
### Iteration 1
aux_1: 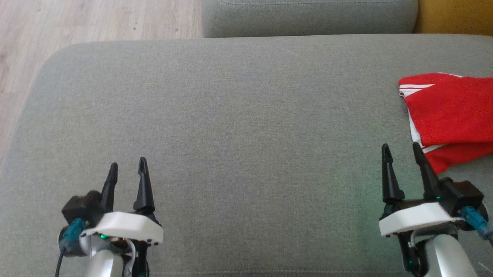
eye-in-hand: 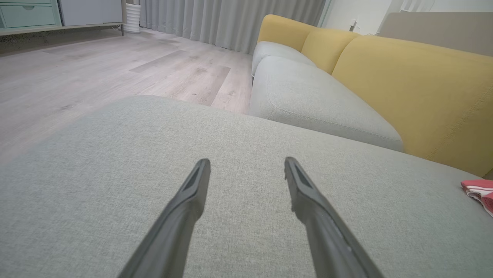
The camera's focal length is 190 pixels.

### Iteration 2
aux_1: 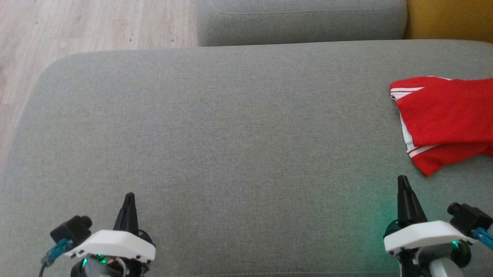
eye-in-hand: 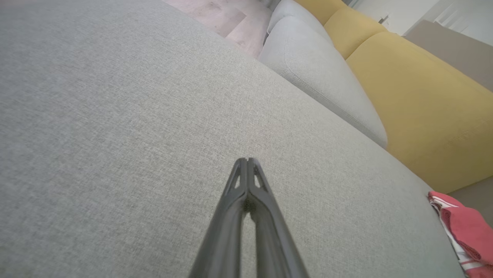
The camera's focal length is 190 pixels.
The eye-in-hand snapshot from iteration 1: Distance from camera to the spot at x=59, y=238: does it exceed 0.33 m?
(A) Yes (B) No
B
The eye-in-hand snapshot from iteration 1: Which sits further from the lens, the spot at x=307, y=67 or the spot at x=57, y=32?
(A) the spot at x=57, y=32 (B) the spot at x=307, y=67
A
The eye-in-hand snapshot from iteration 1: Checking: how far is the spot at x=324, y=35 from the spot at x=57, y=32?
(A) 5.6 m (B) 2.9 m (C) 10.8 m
B
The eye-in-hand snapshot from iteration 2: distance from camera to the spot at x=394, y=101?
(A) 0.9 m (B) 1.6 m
A
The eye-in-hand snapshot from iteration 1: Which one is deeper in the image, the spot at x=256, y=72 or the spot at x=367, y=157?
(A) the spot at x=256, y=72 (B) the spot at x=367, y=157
A
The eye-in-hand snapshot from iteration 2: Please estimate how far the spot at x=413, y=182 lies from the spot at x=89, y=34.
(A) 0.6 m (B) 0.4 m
A
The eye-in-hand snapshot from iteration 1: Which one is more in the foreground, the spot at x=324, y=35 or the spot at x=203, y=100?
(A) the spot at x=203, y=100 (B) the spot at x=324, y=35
A
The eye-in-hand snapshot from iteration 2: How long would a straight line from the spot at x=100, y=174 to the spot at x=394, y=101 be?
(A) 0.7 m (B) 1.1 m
B
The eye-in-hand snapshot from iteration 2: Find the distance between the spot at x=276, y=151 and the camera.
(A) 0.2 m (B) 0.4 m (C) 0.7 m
A
